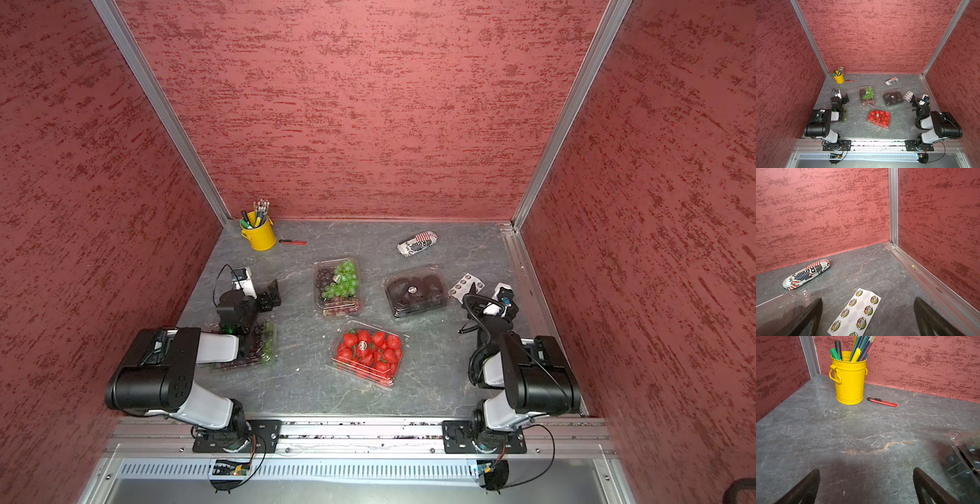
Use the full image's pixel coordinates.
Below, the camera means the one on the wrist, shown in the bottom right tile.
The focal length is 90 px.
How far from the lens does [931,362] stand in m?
0.36

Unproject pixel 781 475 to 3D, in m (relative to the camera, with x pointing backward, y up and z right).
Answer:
(-0.155, -0.087, -0.144)

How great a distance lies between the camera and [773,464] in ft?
0.54

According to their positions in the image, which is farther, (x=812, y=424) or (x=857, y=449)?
(x=812, y=424)

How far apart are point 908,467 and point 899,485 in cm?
3.9

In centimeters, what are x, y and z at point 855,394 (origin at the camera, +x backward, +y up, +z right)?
(-27.9, 7.1, -3.8)

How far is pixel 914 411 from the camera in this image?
0.32m

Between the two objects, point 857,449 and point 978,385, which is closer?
point 857,449

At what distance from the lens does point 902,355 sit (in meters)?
0.35

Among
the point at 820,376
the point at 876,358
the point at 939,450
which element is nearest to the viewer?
the point at 939,450

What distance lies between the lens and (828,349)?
0.37 metres

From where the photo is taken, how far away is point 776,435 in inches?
7.89

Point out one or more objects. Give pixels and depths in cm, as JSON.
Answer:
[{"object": "grape box", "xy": [977, 459], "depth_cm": 14.1}, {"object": "yellow pencil cup", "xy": [849, 379], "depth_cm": 24.3}, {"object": "red utility knife", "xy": [882, 402], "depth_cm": 31.8}]

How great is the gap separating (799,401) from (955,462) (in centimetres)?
39.6

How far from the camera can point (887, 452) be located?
20.7 centimetres

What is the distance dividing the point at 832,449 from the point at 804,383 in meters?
0.34

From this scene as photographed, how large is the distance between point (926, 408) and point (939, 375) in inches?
6.33

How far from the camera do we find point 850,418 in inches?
10.23
